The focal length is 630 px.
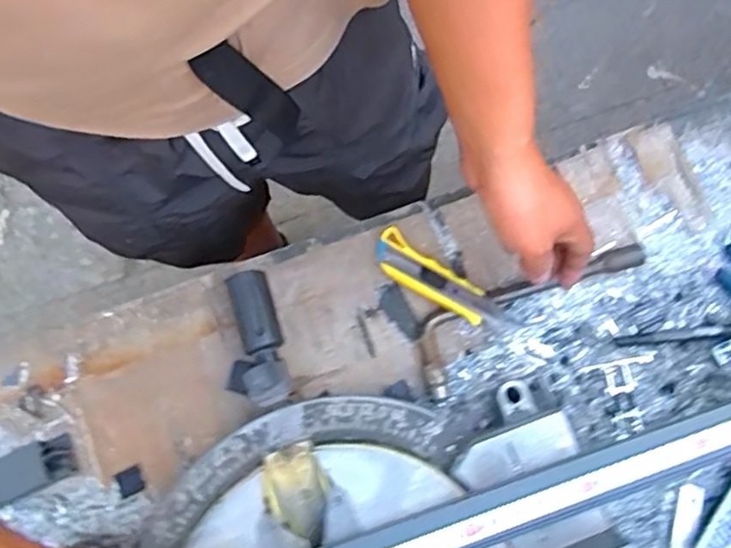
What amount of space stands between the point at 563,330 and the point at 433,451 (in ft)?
0.604

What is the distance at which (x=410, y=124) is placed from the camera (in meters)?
0.737

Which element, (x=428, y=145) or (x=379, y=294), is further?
(x=428, y=145)

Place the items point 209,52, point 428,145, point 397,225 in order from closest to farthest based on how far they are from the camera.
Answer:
point 209,52
point 397,225
point 428,145

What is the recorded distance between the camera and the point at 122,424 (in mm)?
655

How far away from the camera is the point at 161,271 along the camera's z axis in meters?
1.435

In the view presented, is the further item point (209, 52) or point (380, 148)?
point (380, 148)

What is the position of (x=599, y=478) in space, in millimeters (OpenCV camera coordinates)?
(193, 169, 505)

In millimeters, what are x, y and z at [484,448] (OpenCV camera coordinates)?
(104, 151, 542)

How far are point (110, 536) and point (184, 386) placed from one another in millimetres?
149

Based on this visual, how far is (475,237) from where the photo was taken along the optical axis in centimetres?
66.1

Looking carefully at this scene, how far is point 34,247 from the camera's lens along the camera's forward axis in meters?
1.493

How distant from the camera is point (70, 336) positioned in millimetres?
680

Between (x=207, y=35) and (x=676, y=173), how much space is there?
0.497 meters

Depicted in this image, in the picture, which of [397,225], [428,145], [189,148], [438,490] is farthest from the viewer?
[428,145]

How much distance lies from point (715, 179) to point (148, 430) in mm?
636

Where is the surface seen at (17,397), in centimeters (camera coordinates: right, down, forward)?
(-33.8, 12.1, 67.8)

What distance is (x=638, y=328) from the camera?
0.619 metres

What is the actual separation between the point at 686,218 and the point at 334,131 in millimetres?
382

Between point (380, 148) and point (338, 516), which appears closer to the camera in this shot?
point (338, 516)

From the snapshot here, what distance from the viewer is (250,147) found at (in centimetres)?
61.5

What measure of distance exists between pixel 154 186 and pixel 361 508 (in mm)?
365

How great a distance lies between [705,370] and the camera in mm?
606
